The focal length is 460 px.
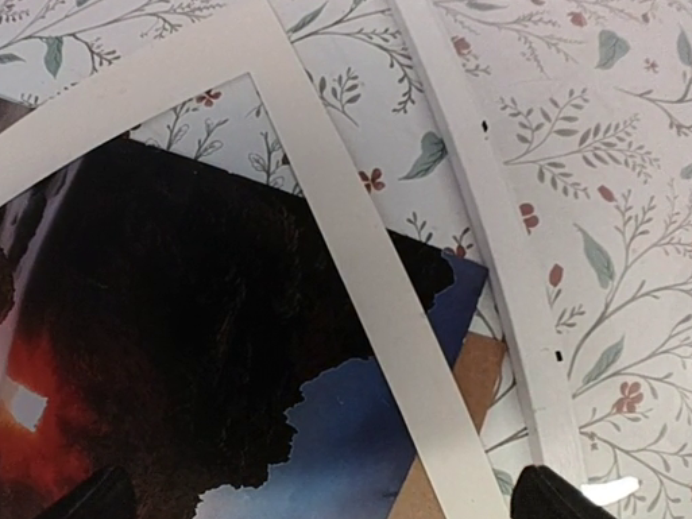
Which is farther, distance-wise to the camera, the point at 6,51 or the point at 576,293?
the point at 6,51

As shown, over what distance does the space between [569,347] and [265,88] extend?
0.184 m

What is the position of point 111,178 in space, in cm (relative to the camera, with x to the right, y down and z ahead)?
(-11.6, -4.1, 20.5)

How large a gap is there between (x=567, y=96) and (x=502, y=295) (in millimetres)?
111

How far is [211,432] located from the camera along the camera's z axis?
0.179 metres

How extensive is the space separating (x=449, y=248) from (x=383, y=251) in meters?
0.029

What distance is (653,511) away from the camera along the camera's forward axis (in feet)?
0.531

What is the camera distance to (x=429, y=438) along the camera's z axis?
0.570 ft

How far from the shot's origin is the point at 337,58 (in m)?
0.213

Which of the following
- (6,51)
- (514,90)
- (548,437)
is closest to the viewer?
(548,437)

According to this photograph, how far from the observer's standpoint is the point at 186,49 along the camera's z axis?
0.717 feet

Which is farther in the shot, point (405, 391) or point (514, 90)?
point (514, 90)

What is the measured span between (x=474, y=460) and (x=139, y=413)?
0.476ft

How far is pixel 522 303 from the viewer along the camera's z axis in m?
0.172

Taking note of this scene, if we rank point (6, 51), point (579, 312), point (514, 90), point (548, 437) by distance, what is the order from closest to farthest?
1. point (548, 437)
2. point (579, 312)
3. point (514, 90)
4. point (6, 51)

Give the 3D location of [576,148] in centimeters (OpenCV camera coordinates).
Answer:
(11.1, -5.3, 19.7)

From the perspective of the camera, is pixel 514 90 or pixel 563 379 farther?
pixel 514 90

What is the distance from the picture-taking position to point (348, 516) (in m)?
0.170

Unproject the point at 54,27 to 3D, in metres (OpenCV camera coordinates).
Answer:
(-0.189, -0.154, 0.233)

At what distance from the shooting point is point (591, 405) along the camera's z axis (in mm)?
175

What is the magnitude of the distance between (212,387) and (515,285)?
0.131 m

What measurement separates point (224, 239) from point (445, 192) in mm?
99

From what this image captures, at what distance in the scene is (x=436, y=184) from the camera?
0.198 metres
